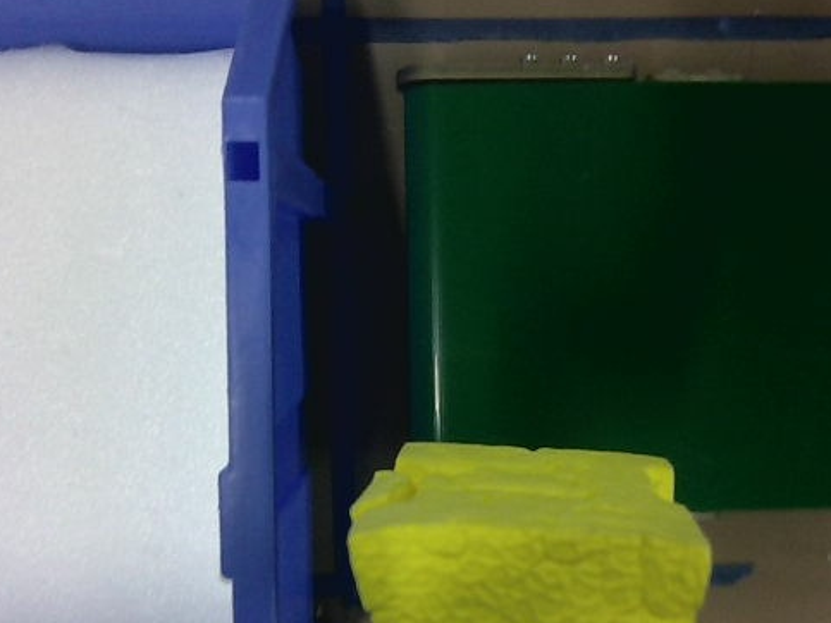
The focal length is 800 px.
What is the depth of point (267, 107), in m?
0.21
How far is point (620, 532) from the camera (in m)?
0.13
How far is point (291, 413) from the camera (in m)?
0.27
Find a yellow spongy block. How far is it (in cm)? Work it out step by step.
Position in the image: (534, 580)
Edge pixels: (369, 609), (697, 609)
Span in pixels = 697 - 369 = 328 px
Actual span ≈ 5.4 cm
Distance from the camera = focal length × actual span / span in pixels = 800 × 5.4 / 328 = 13.2 cm
